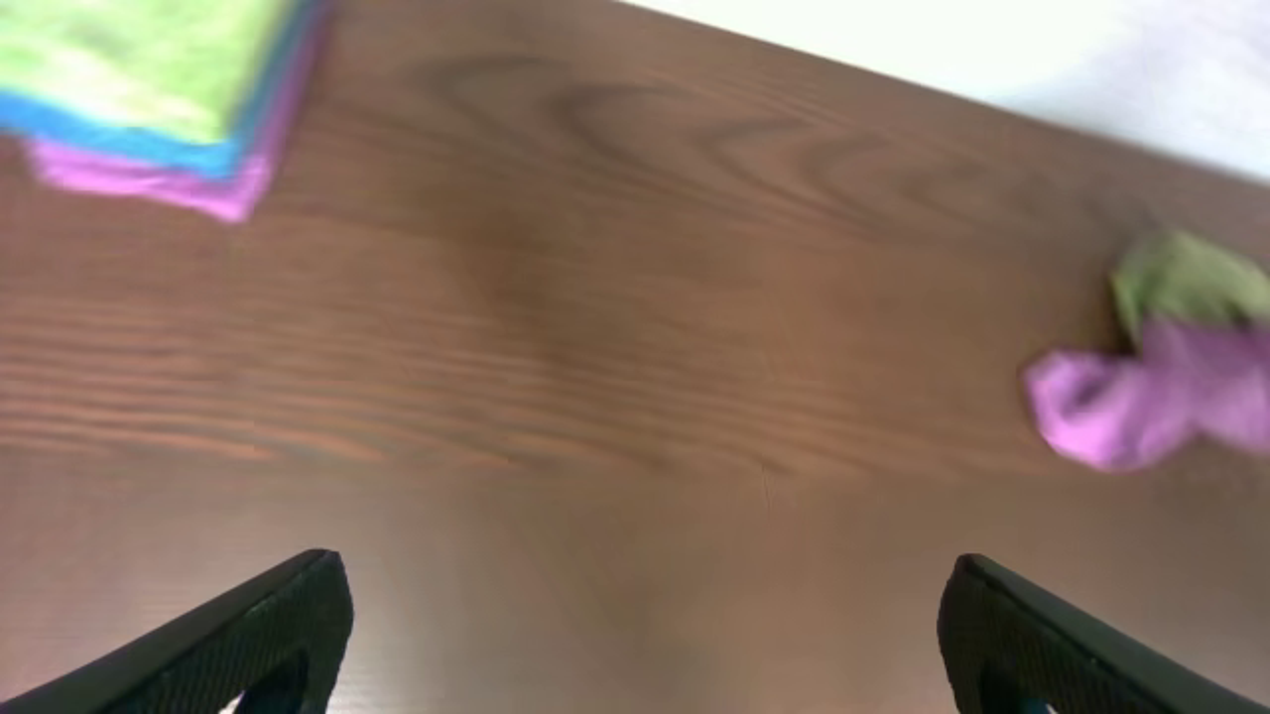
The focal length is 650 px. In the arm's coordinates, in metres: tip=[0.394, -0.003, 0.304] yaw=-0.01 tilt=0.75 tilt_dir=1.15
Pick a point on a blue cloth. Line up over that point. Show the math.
Blue cloth: at (32, 118)
Where the gripper would land: (448, 520)
Gap right in the picture ≈ -0.210 m
Gap up in the picture ≈ 0.188 m
Picture right, in the arm's axes = (cos(yaw), sin(yaw)) = (cos(-0.01), sin(-0.01)) = (1.000, -0.010)
Picture up, in the arm's axes = (-sin(yaw), cos(yaw)) = (0.010, 1.000)
Move = gap right × picture right + gap up × picture up = -0.210 × (1.000, -0.010) + 0.188 × (0.010, 1.000) = (-0.208, 0.190) m
Goal = tip + move = (0.394, -0.003) + (-0.208, 0.190) = (0.186, 0.187) m
Distance to move = √((-0.208)² + 0.190²) = 0.282 m
Already lined up (within 0.02 m)? 0.282 ≥ 0.02, so no
